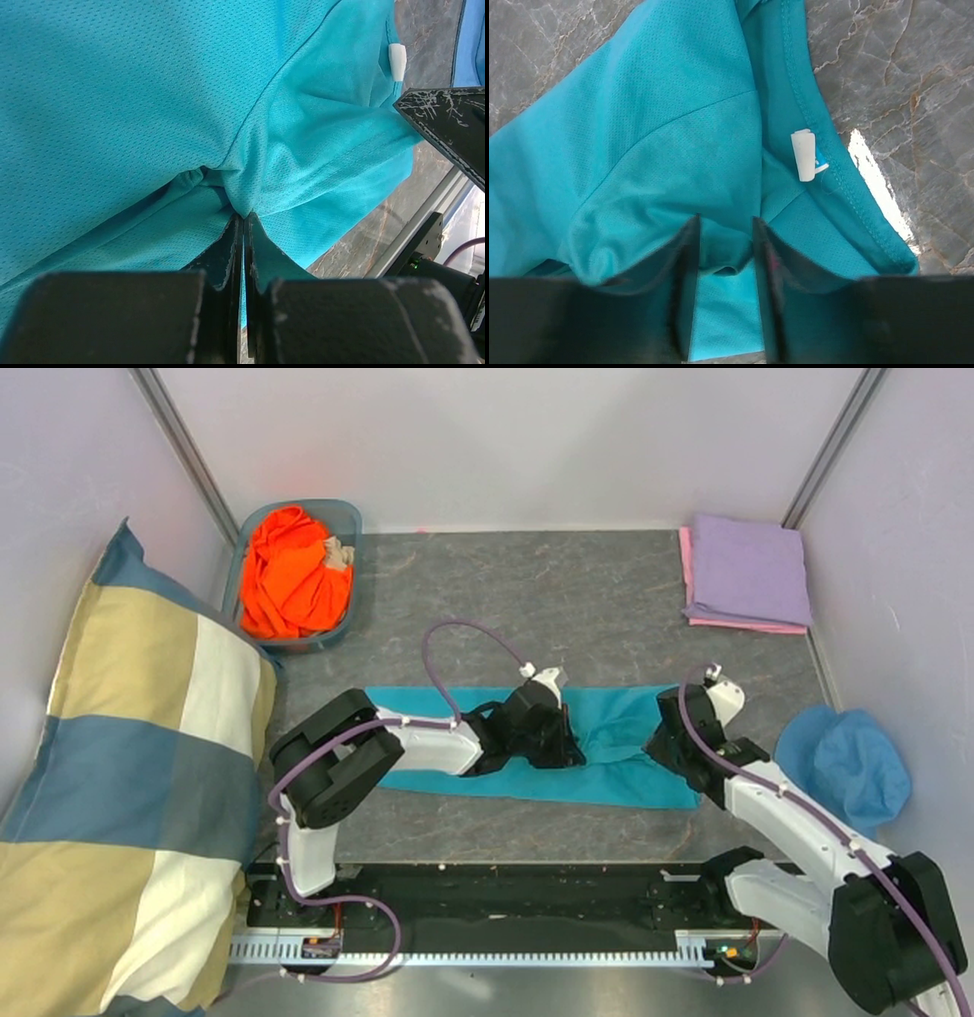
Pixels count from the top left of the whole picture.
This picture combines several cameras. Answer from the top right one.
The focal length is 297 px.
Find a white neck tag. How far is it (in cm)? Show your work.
Position in the image: (803, 155)
Edges: (804, 129), (815, 176)
Size in pixels = sqrt((815 - 804)^2 + (176 - 129)^2) = 48 px
Real size: about 2.6 cm
Depth = focal length * real size / size in pixels = 297 * 2.6 / 48 = 16.1 cm
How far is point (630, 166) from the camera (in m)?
0.177
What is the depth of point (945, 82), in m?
0.146
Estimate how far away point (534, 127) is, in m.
0.196
